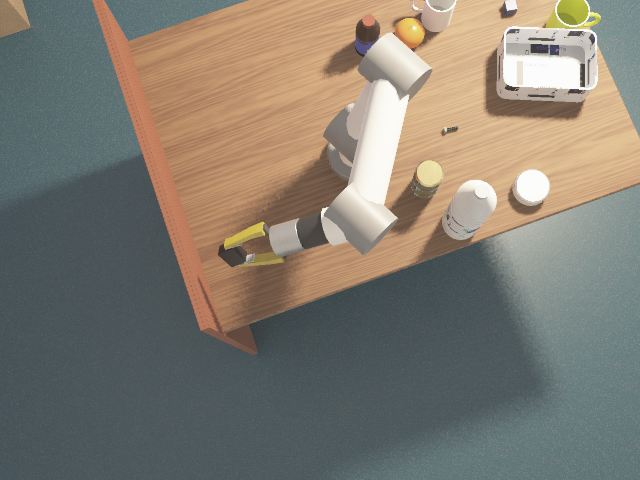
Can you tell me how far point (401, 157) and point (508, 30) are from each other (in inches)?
15.72

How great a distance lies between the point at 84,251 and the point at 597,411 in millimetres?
1819

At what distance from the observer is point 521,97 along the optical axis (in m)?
2.032

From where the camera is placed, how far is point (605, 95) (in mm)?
2045

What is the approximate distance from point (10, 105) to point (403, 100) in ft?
6.015

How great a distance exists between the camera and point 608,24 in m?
2.971

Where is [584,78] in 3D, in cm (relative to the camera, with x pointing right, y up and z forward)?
(65.9, 40.3, 205.1)

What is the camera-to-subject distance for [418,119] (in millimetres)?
2043

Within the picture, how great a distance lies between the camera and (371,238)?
1621 mm

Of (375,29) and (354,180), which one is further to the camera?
(375,29)

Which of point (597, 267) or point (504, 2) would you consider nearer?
point (504, 2)

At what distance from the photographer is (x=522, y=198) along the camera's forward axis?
196.7cm

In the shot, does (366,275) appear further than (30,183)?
No

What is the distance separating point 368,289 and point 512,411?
2.048ft

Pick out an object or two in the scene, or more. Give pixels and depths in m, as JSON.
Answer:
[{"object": "block", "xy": [232, 255], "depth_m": 1.760}, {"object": "can", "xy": [531, 187], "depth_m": 1.969}]

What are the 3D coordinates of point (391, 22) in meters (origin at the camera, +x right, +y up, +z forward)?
(0.182, 0.553, 2.092)

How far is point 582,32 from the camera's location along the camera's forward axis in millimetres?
1992

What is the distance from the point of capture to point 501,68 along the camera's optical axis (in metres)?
2.000
